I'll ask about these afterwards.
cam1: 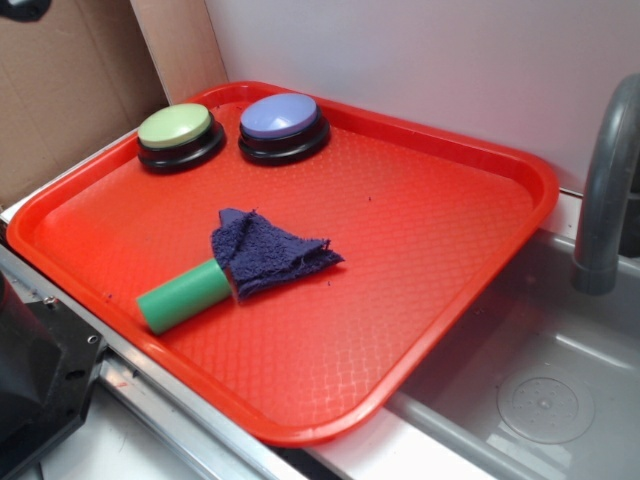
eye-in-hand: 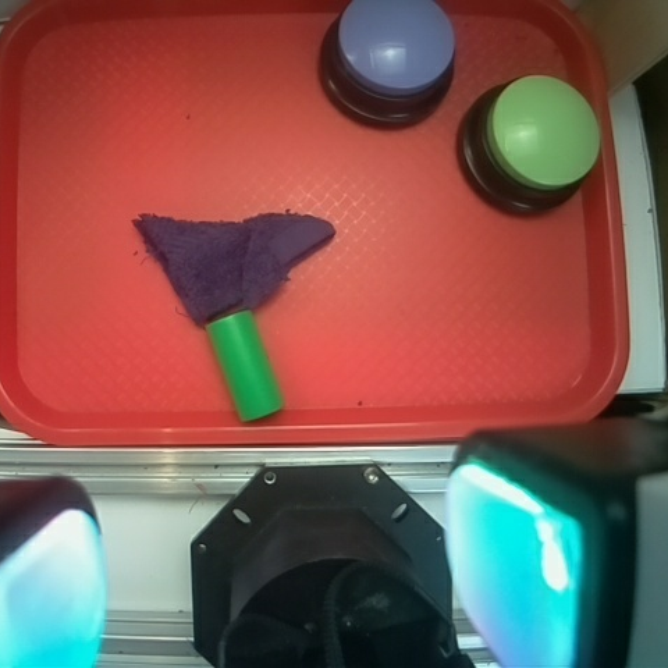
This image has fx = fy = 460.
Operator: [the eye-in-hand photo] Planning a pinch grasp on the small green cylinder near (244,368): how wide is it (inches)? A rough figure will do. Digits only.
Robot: 1
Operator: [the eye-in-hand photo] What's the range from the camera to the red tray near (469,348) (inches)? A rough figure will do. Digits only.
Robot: 11
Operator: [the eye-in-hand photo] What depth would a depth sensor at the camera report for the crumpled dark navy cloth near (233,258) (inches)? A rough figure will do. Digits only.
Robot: 11
